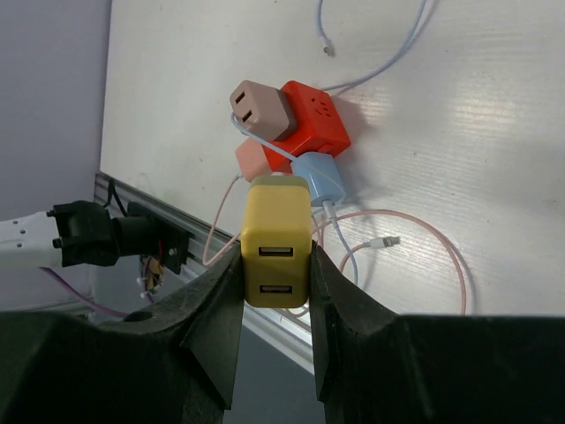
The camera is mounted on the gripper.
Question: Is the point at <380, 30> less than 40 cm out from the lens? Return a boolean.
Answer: True

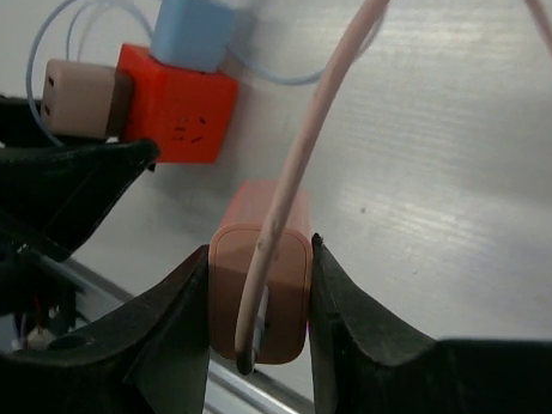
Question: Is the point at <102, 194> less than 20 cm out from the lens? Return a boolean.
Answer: False

